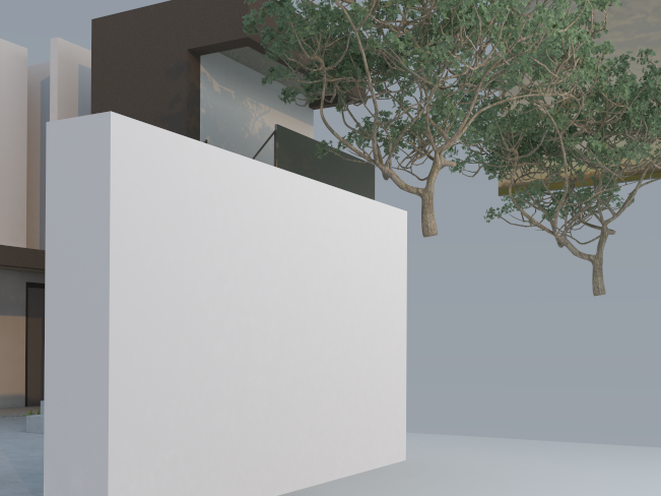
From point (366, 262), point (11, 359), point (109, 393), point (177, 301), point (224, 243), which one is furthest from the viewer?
point (11, 359)

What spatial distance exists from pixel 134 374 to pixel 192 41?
8342 millimetres

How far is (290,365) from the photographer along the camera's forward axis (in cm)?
656

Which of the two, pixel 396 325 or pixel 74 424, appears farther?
pixel 396 325

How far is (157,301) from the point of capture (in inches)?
205

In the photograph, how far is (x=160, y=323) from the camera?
5223 millimetres

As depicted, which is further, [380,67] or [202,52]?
[202,52]

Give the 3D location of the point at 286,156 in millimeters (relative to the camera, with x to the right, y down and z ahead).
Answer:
(-607, -1253, 12501)

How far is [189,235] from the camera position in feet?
18.1

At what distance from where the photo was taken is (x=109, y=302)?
15.8 ft

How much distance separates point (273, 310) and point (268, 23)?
7126mm

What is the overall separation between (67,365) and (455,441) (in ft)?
39.7

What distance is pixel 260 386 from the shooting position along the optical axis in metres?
6.17

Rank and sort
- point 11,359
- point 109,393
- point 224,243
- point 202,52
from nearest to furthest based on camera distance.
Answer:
point 109,393 → point 224,243 → point 202,52 → point 11,359

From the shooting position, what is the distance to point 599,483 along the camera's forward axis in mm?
11343

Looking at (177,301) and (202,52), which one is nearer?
(177,301)

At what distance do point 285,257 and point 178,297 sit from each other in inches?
52.9

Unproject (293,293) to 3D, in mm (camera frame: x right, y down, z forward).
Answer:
(-272, 336, 6650)

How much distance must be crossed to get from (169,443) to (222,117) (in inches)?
338

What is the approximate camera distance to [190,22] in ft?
41.2

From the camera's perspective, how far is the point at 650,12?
21.3 metres

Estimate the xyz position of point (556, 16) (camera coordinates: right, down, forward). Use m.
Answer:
(2.53, -2.57, 10.58)

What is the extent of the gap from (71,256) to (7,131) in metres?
10.0
